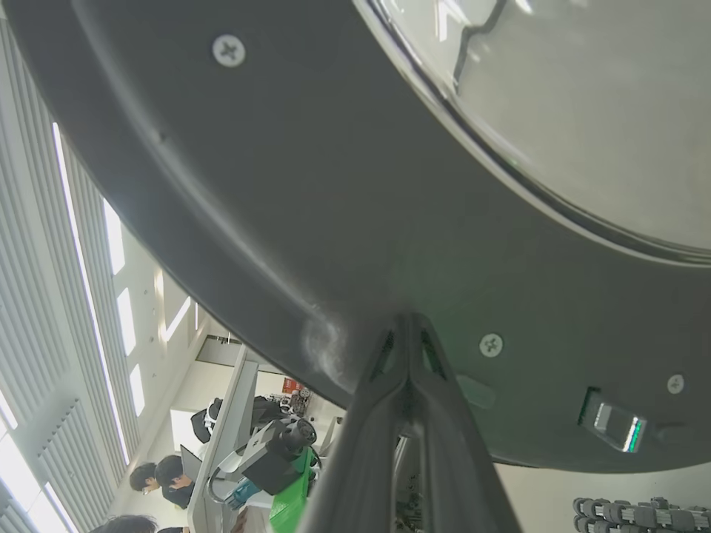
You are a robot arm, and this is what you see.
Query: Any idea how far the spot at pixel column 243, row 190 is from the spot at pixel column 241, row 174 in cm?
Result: Approximately 0.5 cm.
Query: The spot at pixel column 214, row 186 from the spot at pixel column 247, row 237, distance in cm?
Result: ~1.7 cm
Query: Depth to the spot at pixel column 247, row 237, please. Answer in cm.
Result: Depth: 11.3 cm.
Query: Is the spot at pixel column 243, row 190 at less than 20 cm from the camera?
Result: yes
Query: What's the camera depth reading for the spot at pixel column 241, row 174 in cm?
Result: That's 11.0 cm.
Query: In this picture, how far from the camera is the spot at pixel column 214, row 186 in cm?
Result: It's roughly 11.0 cm from the lens.
